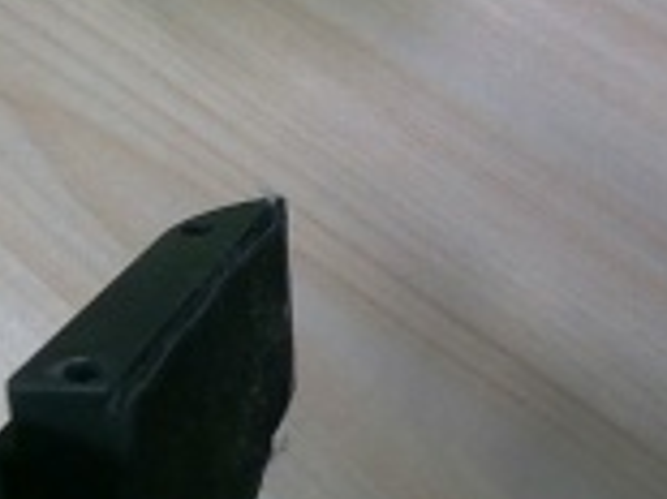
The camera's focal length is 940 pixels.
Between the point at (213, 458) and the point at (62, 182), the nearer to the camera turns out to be the point at (213, 458).
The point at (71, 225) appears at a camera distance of 15.5cm.
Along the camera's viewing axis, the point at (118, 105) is 15.8cm out.
